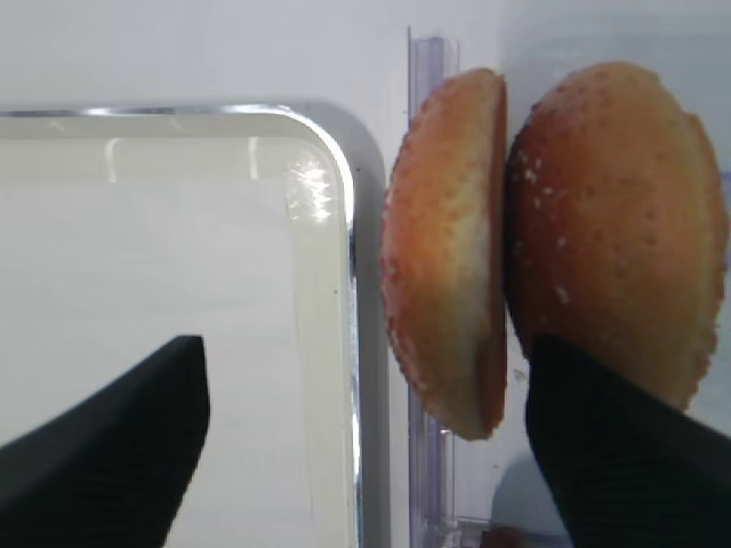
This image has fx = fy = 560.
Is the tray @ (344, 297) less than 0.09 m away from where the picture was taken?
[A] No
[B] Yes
A
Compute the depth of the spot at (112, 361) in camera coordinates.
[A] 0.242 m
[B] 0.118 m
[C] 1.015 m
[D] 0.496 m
A
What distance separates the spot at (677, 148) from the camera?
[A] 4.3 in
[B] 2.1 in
A
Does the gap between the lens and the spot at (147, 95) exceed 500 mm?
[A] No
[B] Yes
A
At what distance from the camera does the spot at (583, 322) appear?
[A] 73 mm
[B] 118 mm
B
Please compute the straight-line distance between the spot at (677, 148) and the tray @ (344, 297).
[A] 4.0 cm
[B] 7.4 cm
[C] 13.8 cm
C
